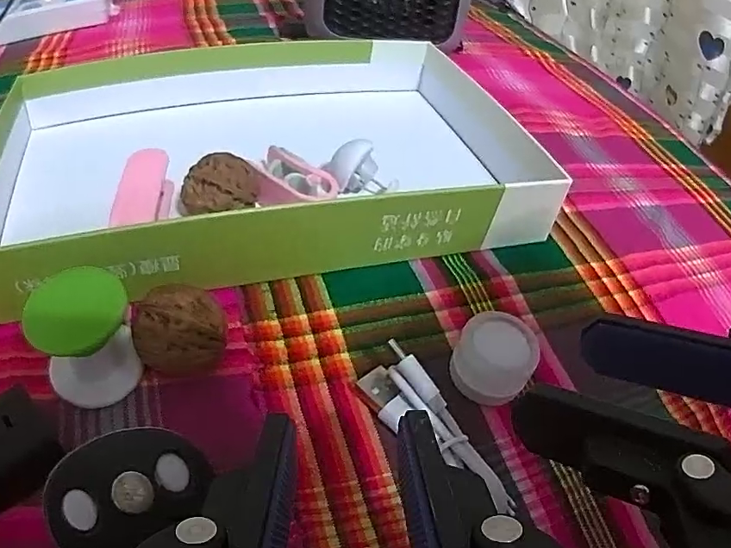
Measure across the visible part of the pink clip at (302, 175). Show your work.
Actual size ≈ 2.9 cm
Endpoints: (261, 175), (332, 175)
Size in pixels = 332 - 261 = 71 px
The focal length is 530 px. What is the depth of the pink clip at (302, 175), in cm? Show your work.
Distance from the camera = focal length · actual size / size in pixels = 530 · 2.9 / 71 = 21.6 cm
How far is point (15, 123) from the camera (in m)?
0.220
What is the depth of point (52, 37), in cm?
35.8
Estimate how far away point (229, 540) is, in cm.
7.6
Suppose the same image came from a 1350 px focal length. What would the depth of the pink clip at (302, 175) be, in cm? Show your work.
Distance from the camera = focal length · actual size / size in pixels = 1350 · 2.9 / 71 = 55.1 cm
